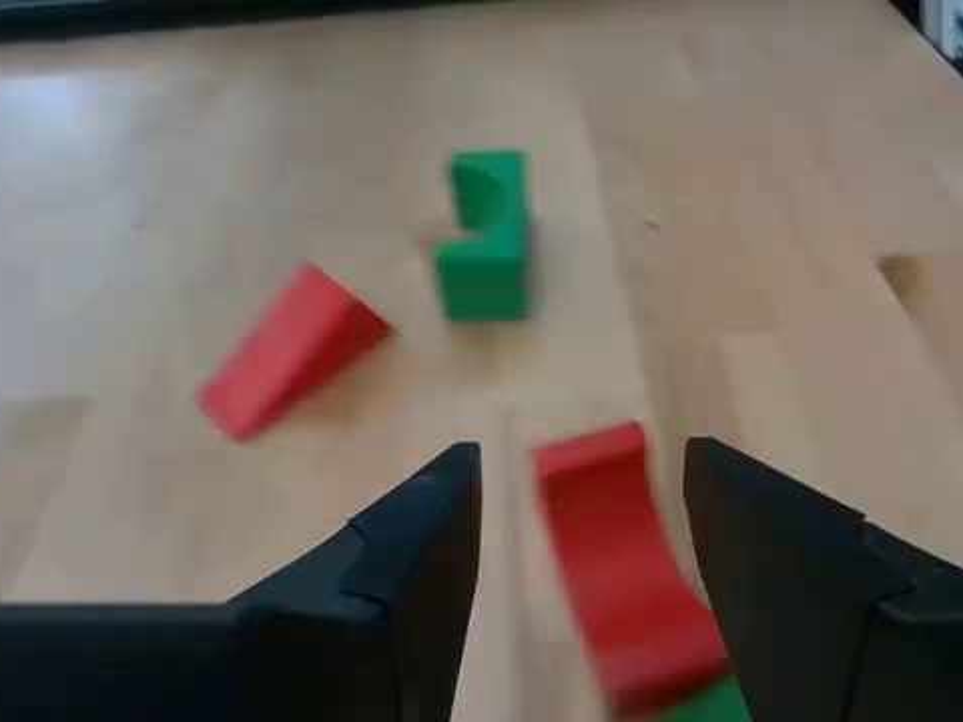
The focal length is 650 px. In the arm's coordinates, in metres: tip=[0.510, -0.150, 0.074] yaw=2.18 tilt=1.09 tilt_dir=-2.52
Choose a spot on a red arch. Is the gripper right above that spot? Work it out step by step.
Red arch: pixel (614, 558)
Spot straight below the gripper: (573, 621)
Gap right in the image ≈ 0.011 m
Gap up in the image ≈ 0.014 m
Image right, in the arm's axes = (cos(yaw), sin(yaw)) = (cos(2.18), sin(2.18)) = (-0.572, 0.820)
Image up, in the arm's axes = (-sin(yaw), cos(yaw)) = (-0.820, -0.572)
Move = gap right · image right + gap up · image up = 0.011 · (-0.572, 0.820) + 0.014 · (-0.820, -0.572) = (-0.018, 0.001) m
Goal = tip + move = (0.510, -0.150) + (-0.018, 0.001) = (0.492, -0.149) m
Length of the move = √((-0.018)² + 0.001²) = 0.018 m
Lined up (within 0.02 m)? 0.018 < 0.02, so yes
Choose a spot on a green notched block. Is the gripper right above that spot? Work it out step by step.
Green notched block: pixel (484, 237)
Spot straight below the gripper: (573, 621)
Gap right in the image ≈ -0.024 m
Gap up in the image ≈ 0.118 m
Image right, in the arm's axes = (cos(yaw), sin(yaw)) = (cos(2.18), sin(2.18)) = (-0.572, 0.820)
Image up, in the arm's axes = (-sin(yaw), cos(yaw)) = (-0.820, -0.572)
Move = gap right · image right + gap up · image up = -0.024 · (-0.572, 0.820) + 0.118 · (-0.820, -0.572) = (-0.083, -0.087) m
Goal = tip + move = (0.510, -0.150) + (-0.083, -0.087) = (0.427, -0.237) m
Length of the move = √((-0.083)² + (-0.087)²) = 0.120 m
Lined up (within 0.02 m)? 0.120 ≥ 0.02, so no
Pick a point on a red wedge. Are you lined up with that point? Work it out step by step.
Red wedge: pixel (291, 349)
Spot straight below the gripper: (573, 621)
Gap right in the image ≈ -0.086 m
Gap up in the image ≈ 0.086 m
Image right, in the arm's axes = (cos(yaw), sin(yaw)) = (cos(2.18), sin(2.18)) = (-0.572, 0.820)
Image up, in the arm's axes = (-sin(yaw), cos(yaw)) = (-0.820, -0.572)
Move = gap right · image right + gap up · image up = -0.086 · (-0.572, 0.820) + 0.086 · (-0.820, -0.572) = (-0.021, -0.120) m
Goal = tip + move = (0.510, -0.150) + (-0.021, -0.120) = (0.489, -0.270) m
Length of the move = √((-0.021)² + (-0.120)²) = 0.122 m
Lined up (within 0.02 m)? 0.122 ≥ 0.02, so no
